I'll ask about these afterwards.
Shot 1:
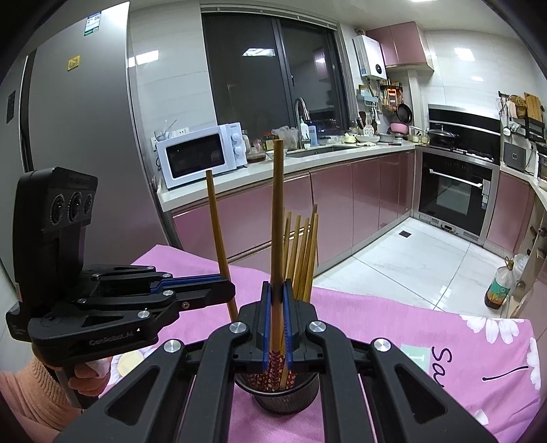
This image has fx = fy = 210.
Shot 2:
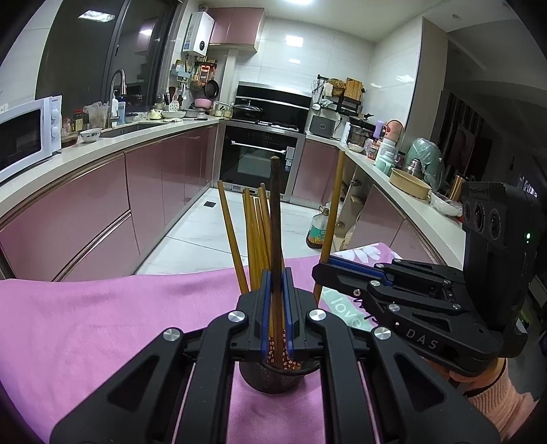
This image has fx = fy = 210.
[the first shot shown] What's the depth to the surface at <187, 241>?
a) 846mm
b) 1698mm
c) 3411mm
a)
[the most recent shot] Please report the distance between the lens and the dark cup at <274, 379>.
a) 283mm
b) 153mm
b)
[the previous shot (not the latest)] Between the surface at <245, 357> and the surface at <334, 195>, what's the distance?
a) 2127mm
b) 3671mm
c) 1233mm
c)
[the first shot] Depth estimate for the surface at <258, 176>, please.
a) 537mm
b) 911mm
b)
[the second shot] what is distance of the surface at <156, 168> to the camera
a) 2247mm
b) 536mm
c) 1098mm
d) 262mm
c)
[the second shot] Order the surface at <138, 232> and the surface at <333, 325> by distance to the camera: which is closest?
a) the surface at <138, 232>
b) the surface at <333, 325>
b)
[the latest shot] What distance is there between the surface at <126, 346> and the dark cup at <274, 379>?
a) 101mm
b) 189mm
b)
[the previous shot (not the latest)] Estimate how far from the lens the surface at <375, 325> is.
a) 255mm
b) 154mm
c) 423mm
a)
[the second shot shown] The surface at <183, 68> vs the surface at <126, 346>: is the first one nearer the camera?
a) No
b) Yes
a)
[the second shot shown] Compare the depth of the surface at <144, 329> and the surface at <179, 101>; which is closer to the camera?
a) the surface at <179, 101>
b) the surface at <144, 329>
b)
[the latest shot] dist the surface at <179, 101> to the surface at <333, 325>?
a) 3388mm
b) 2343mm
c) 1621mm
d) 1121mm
b)
